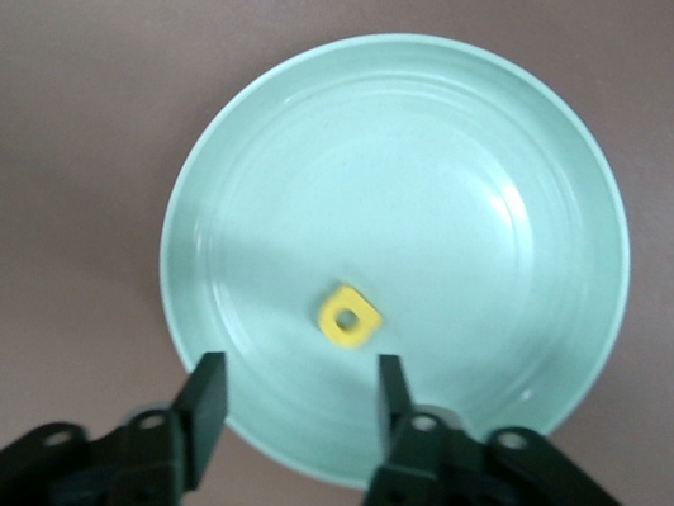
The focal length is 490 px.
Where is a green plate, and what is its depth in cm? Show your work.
Location: (395, 251)
Edge pixels: (166, 318), (615, 187)
Size in the image = sqrt((615 - 166)^2 + (318 - 187)^2) = 468 px
True size ≈ 19.6 cm
Distance = focal length * true size / size in the image = 490 * 19.6 / 468 = 20.5 cm
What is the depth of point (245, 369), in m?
0.23
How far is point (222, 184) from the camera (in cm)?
21.3
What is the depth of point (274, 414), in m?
0.23
